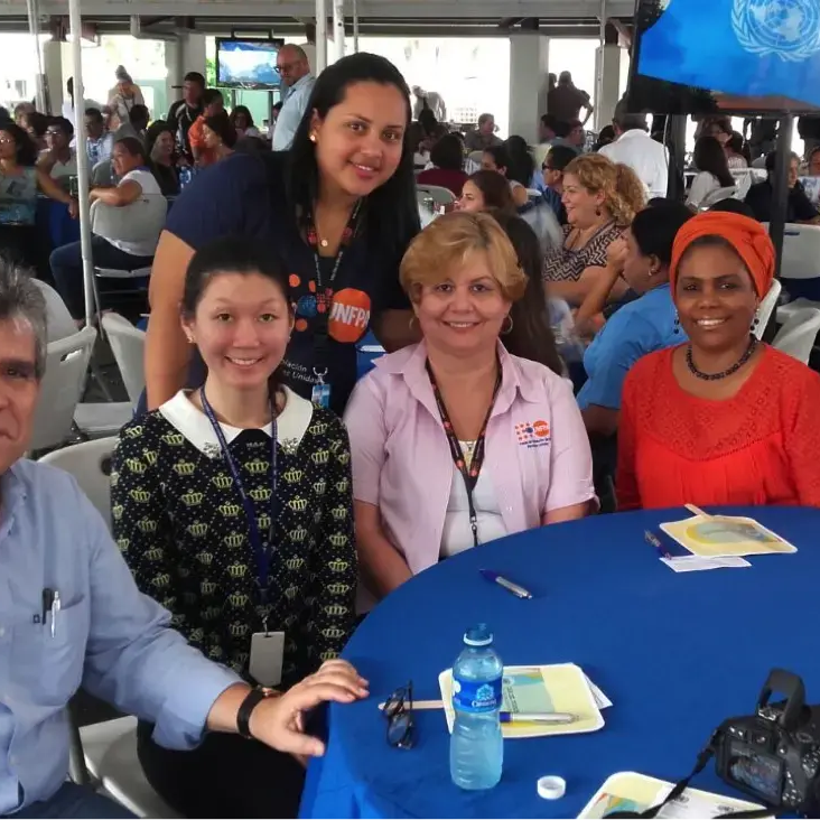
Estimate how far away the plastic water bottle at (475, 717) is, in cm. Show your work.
Edge pixels: (476, 624), (475, 790)
Physical size across the line of sight ≈ 19.2 cm
Size in the image = sqrt((476 - 475)^2 + (790 - 624)^2) = 166 px
Focal length ≈ 1100 px
Depth = focal length * physical size / size in the image = 1100 * 19.2 / 166 = 127.2 cm
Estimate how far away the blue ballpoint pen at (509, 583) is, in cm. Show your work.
Edge pixels: (481, 570), (531, 598)
Physical size across the line of sight ≈ 9.6 cm
Size in the image = sqrt((531 - 481)^2 + (598 - 570)^2) = 57 px
Depth = focal length * physical size / size in the image = 1100 * 9.6 / 57 = 185.3 cm
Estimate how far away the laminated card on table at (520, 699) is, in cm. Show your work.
Edge pixels: (443, 706), (598, 699)
Physical size across the line of sight ≈ 20.6 cm
Size in the image = sqrt((598 - 443)^2 + (706 - 699)^2) = 155 px
Depth = focal length * physical size / size in the image = 1100 * 20.6 / 155 = 146.2 cm
